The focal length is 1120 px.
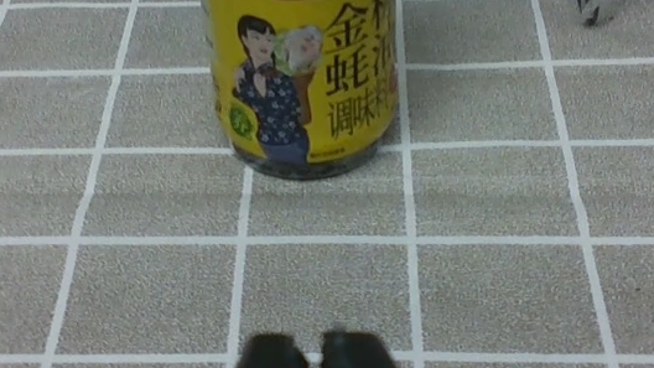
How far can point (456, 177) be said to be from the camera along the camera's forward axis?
326 millimetres

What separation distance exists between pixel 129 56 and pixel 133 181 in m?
0.061

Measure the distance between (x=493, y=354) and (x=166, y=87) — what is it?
141 millimetres

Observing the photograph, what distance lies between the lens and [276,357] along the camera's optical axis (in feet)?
0.352

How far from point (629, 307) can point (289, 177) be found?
101 millimetres

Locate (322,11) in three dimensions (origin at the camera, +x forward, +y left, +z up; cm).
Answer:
(28.3, 0.1, 4.4)

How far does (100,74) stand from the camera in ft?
1.192

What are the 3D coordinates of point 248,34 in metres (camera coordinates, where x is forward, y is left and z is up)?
(0.290, 0.021, 0.039)

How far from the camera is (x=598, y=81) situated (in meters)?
0.355

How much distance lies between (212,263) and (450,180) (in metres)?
0.074

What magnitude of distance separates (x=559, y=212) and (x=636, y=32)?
0.089m

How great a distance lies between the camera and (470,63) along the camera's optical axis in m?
0.363

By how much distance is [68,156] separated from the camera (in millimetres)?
335

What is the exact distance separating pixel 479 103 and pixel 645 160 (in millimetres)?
52

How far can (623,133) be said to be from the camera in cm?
33.8

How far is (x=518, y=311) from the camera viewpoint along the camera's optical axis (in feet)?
0.954

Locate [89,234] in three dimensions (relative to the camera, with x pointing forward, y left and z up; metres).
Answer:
(0.313, 0.067, -0.014)

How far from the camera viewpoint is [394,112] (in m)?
0.332
